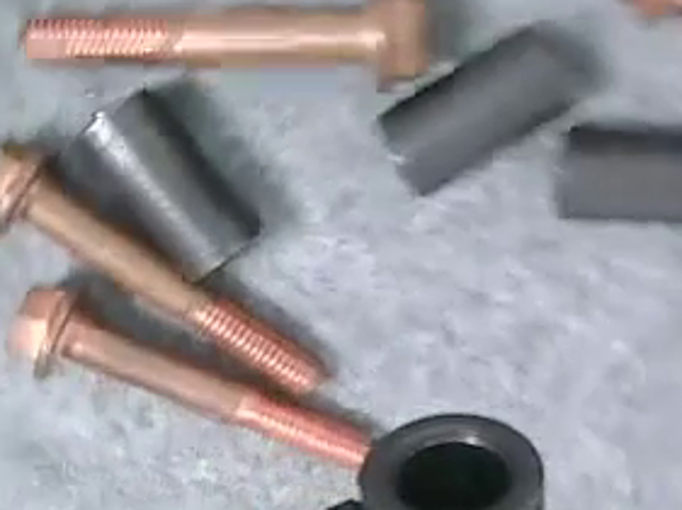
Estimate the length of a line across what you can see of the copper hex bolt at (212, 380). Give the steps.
Real span: about 6.8 cm
Edge pixels: (12, 321), (338, 418)
Apparent span = sqrt((338 - 12)^2 + (418 - 321)^2) = 340 px
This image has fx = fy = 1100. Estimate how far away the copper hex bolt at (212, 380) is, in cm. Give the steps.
Depth = focal length * real span / apparent span = 1100 * 6.8 / 340 = 22.0 cm
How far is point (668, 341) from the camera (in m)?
0.238
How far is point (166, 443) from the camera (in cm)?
23.9
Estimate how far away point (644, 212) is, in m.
0.219
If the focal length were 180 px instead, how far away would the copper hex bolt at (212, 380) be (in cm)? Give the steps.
Depth = focal length * real span / apparent span = 180 * 6.8 / 340 = 3.6 cm
